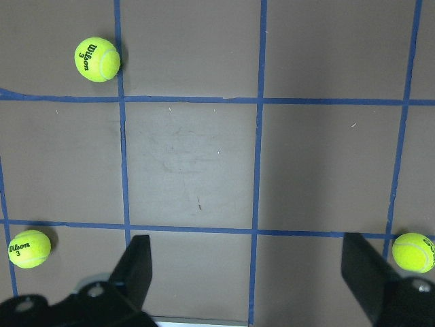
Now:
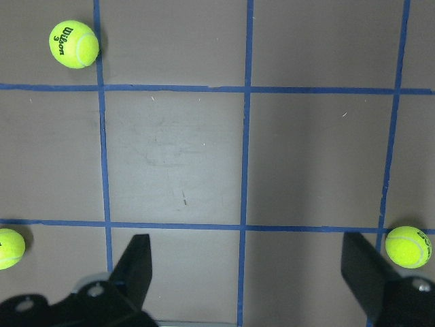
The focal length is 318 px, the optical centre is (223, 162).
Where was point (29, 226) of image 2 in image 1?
[54, 228]
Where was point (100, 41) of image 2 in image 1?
[121, 55]
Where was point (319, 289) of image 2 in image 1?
[327, 291]
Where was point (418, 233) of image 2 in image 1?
[424, 240]
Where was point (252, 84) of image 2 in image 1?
[265, 96]
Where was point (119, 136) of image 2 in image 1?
[139, 145]
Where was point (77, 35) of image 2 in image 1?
[100, 52]
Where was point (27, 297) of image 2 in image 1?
on the gripper
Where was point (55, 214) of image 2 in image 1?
[78, 216]
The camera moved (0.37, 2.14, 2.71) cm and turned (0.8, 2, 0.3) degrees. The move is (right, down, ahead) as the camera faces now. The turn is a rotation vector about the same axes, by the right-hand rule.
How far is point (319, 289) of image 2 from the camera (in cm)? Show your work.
In image 1: (327, 291)
Lens distortion: small
With the camera's turn undone = (327, 291) rotated by (-0.8, -2, -0.3) degrees = (316, 294)
Disparity in y = 294 − 289 = 5 px, too small to triangulate
Depth by eye ≈ 58.0 cm
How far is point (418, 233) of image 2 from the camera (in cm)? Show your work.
In image 1: (424, 240)
Lens distortion: small
With the camera's turn undone = (424, 240) rotated by (-0.8, -2, -0.3) degrees = (410, 242)
Disparity in y = 242 − 233 = 9 px, too small to triangulate
Depth by eye ≈ 50.6 cm
